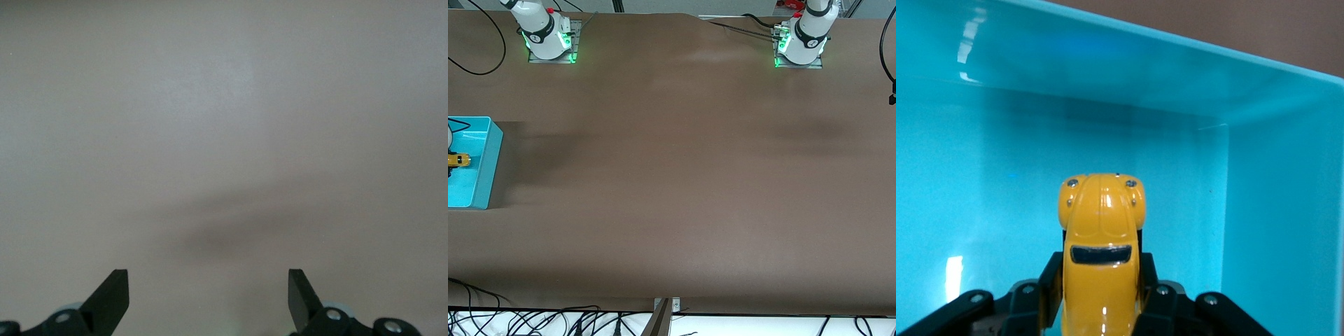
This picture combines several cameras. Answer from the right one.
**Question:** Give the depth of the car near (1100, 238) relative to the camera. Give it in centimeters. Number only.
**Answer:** 13.5

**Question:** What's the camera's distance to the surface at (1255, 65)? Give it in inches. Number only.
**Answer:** 6.0

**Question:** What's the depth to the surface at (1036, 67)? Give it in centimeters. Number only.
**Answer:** 16.4

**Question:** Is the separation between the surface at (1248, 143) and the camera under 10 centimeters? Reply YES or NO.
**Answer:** NO

